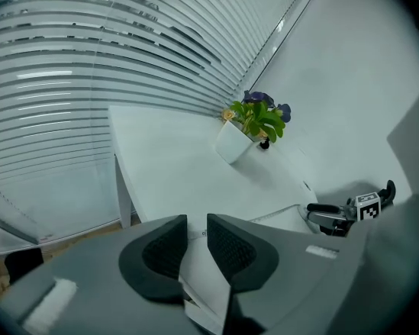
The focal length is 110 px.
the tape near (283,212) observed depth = 22.5 cm.
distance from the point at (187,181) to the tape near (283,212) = 22.1 cm.
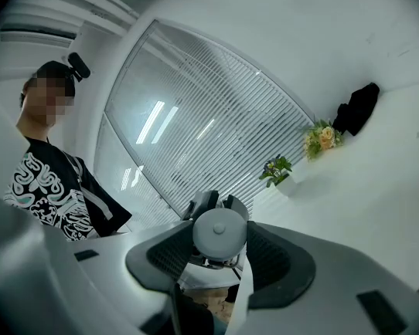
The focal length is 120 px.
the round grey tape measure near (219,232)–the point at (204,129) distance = 65.1 cm.
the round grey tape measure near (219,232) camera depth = 8.9 cm.
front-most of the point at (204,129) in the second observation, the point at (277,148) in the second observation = The point at (277,148) in the second observation.
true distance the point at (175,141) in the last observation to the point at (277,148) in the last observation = 62.8 cm.
